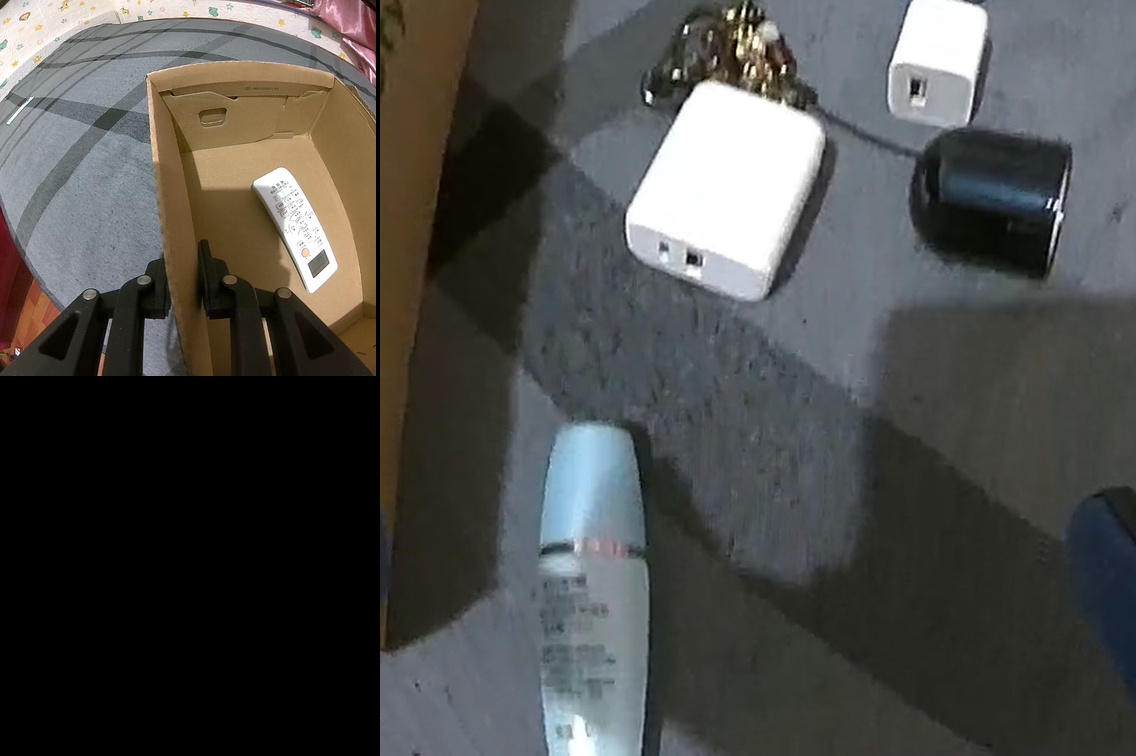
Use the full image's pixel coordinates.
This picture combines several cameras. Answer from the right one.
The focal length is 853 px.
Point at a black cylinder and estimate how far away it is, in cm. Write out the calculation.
Location: (992, 188)
Edge pixels: (975, 266), (999, 133)
Span in pixels = sqrt((999 - 975)^2 + (266 - 133)^2) = 135 px
Real span: about 3.6 cm
Depth = focal length * real span / span in pixels = 853 * 3.6 / 135 = 22.7 cm
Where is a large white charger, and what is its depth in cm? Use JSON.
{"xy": [729, 191], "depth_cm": 23.0}
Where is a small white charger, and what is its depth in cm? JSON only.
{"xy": [939, 57], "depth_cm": 24.7}
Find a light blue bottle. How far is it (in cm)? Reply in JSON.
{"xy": [591, 602], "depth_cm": 17.7}
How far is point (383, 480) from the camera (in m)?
0.202
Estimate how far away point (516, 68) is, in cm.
26.6
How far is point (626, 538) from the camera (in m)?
0.187
